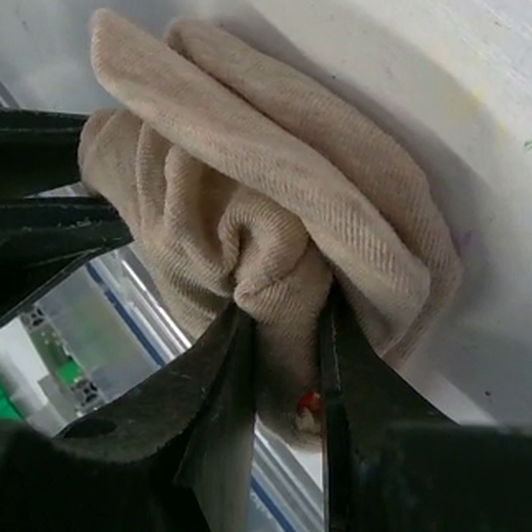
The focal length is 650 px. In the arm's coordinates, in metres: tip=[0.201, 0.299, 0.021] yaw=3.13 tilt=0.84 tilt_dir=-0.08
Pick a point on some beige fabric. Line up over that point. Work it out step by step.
Beige fabric: pixel (253, 185)
Where the gripper would land: (333, 276)
Error right in the picture ≈ 0.000 m
Error up in the picture ≈ 0.043 m
Picture right, in the arm's axes = (cos(yaw), sin(yaw)) = (cos(3.13), sin(3.13)) = (-1.000, 0.012)
Picture up, in the arm's axes = (-sin(yaw), cos(yaw)) = (-0.012, -1.000)
Move = error right × picture right + error up × picture up = 0.000 × (-1.000, 0.012) + 0.043 × (-0.012, -1.000) = (-0.001, -0.043) m
Target = tip + move = (0.201, 0.299) + (-0.001, -0.043) = (0.200, 0.256) m
Distance to move = √((-0.001)² + (-0.043)²) = 0.043 m
Lined up already (within 0.02 m)? 0.043 ≥ 0.02, so no
